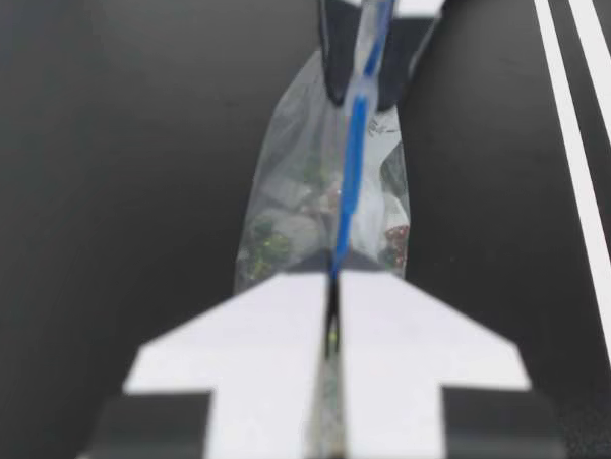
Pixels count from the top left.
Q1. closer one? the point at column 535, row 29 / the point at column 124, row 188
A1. point at column 124, row 188

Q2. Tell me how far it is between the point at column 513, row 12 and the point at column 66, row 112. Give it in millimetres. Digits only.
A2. 315

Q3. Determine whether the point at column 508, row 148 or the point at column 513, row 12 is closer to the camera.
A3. point at column 508, row 148

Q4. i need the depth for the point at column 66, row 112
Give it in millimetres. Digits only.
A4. 378

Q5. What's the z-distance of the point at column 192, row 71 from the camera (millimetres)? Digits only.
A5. 407

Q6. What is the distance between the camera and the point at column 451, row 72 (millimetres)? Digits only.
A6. 416

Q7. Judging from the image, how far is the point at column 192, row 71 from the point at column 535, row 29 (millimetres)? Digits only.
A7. 241

